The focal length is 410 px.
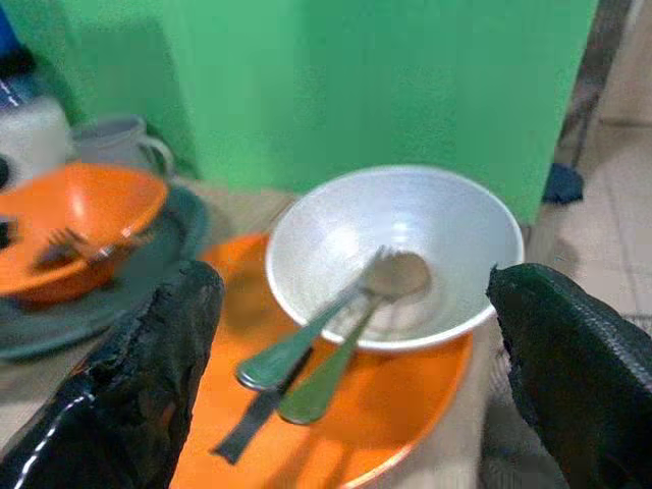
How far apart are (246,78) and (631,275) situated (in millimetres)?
1261

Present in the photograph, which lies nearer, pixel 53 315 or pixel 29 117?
pixel 53 315

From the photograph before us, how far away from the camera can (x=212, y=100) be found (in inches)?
15.99

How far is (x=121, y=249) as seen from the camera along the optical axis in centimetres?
29.7

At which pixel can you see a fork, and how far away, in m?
(71, 248), 0.342 m

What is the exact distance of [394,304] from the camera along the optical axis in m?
0.268

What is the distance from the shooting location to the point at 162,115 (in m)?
0.439

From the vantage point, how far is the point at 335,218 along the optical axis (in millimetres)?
296

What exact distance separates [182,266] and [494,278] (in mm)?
75

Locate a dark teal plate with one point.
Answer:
(61,316)

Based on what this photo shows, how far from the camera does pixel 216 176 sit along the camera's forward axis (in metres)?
0.458

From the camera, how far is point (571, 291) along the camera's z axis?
0.253 feet

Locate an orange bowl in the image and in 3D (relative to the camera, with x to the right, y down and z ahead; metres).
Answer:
(71, 209), at (-0.229, -0.030, 0.369)

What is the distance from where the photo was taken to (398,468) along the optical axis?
20.6cm

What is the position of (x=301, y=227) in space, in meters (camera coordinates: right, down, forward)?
(-0.017, -0.010, 0.283)

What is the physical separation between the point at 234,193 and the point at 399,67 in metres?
0.212

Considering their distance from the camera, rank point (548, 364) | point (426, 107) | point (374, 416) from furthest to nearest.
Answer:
point (426, 107), point (374, 416), point (548, 364)

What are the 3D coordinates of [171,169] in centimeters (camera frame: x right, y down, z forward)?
(-17.6, -8.3, 46.8)

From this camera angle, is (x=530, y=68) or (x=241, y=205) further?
(x=241, y=205)

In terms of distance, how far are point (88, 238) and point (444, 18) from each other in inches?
13.25
